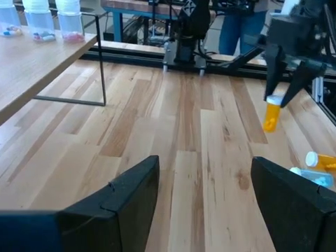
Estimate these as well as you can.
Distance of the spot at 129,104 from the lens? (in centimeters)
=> 50.5 centimeters
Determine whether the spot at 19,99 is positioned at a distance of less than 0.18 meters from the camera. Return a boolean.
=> False
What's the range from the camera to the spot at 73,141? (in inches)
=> 15.7 inches
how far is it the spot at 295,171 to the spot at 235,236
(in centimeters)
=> 14.9 centimeters
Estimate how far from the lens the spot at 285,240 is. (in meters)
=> 0.074 meters
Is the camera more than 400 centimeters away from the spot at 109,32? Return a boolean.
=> False
